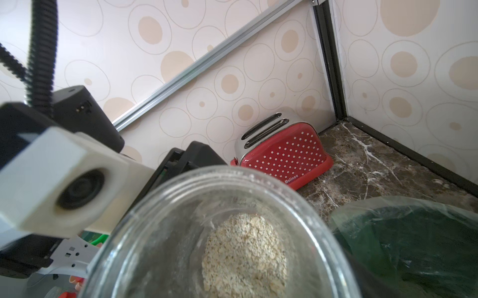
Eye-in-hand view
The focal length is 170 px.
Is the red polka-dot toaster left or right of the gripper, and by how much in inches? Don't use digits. Right by four inches.
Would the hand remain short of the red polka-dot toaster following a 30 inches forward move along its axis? No.
